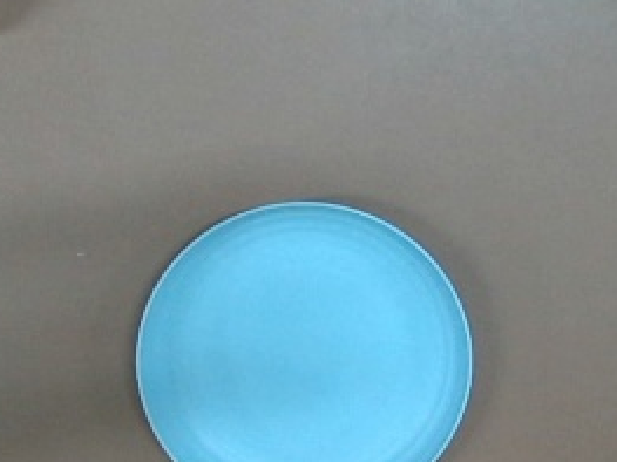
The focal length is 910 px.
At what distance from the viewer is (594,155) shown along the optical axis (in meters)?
0.537

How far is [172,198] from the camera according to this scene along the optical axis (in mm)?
548

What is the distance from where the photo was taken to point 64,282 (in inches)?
21.95

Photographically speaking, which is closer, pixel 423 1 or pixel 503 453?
pixel 423 1

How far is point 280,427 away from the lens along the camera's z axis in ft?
1.860

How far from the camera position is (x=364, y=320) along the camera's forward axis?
556 mm

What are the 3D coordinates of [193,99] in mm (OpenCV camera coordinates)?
(-66, -75, 538)

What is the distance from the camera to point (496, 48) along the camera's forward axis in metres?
0.529

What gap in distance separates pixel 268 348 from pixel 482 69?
21.0cm

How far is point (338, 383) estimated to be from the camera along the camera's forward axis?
56.2cm

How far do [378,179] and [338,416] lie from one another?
0.150 m

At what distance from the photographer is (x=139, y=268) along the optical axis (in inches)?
21.85

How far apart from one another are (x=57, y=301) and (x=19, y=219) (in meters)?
0.054

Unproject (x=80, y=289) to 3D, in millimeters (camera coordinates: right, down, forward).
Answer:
(-138, 36, 558)

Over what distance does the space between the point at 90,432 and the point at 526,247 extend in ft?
0.971

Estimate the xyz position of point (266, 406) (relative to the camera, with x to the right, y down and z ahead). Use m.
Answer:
(-0.026, 0.111, 0.565)

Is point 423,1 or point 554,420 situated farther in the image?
point 554,420

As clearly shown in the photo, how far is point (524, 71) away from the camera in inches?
20.89

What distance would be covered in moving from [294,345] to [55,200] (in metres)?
0.168

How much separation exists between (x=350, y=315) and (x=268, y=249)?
64 mm
